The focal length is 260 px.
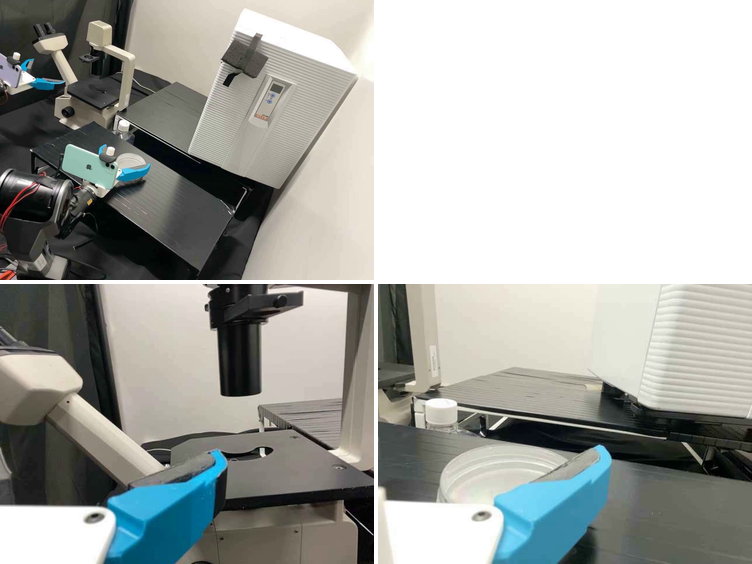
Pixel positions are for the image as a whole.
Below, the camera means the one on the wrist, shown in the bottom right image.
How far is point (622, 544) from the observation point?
0.514ft

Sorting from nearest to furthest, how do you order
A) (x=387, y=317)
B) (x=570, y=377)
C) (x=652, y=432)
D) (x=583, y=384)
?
(x=652, y=432) → (x=583, y=384) → (x=570, y=377) → (x=387, y=317)

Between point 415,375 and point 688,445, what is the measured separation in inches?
30.07

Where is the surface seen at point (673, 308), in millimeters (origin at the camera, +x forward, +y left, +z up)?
(280, -115, 122)

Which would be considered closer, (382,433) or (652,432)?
(382,433)

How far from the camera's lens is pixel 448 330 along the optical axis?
3.573ft

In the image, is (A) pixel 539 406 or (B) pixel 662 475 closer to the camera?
(B) pixel 662 475

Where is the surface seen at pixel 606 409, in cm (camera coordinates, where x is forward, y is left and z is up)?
(47.6, -7.6, 2.4)

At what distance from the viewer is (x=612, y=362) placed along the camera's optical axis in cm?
47.6

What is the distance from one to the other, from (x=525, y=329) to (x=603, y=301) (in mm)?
542

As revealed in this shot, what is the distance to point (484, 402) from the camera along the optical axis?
0.442m

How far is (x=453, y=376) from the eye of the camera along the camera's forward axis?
115.0cm

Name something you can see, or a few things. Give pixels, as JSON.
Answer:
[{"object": "petri dish", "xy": [446, 487]}]

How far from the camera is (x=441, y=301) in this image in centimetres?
105.6

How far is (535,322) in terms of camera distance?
1.037 m

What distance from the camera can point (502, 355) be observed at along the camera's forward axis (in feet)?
3.588

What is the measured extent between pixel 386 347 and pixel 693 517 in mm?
1567
